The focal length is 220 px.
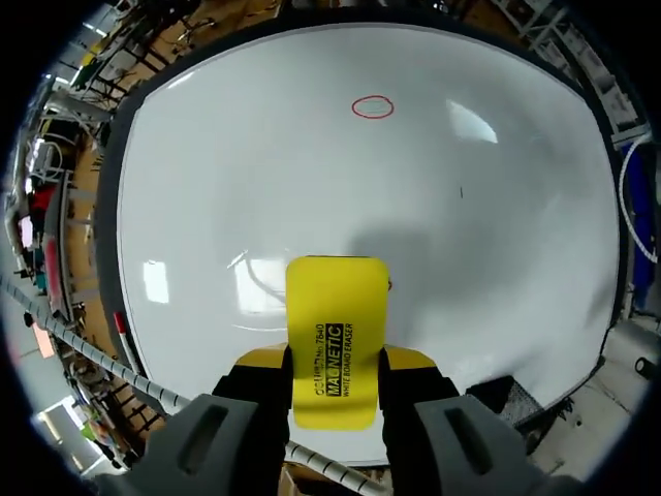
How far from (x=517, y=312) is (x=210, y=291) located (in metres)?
0.320

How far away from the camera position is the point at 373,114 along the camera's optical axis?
0.541 feet

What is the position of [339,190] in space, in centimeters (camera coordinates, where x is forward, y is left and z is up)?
(17.3, -0.3, 5.1)

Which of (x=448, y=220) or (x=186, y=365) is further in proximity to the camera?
(x=186, y=365)

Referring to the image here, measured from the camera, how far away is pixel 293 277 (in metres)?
0.095

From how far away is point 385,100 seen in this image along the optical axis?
163 mm

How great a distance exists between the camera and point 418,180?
16.6 centimetres

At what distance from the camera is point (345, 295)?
9.4 cm

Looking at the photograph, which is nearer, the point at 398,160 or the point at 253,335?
the point at 398,160

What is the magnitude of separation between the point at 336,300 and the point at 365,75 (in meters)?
0.210

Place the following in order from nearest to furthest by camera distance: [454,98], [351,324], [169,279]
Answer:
1. [351,324]
2. [454,98]
3. [169,279]

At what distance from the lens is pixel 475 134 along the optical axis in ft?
0.510

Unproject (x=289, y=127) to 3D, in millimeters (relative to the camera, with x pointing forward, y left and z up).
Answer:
(173, 42, 115)

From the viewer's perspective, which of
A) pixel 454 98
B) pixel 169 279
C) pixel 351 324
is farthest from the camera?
pixel 169 279

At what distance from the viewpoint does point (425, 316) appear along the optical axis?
6.80 inches

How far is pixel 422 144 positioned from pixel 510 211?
10.8 centimetres

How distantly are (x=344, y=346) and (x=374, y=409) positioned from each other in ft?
0.140

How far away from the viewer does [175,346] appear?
20.4cm

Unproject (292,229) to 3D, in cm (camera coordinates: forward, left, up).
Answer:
(17.9, 3.6, 1.9)

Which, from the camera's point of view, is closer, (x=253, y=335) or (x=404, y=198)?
(x=404, y=198)

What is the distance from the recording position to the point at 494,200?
0.159m

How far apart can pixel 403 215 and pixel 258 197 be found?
0.125 meters

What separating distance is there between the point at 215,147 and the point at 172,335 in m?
0.229
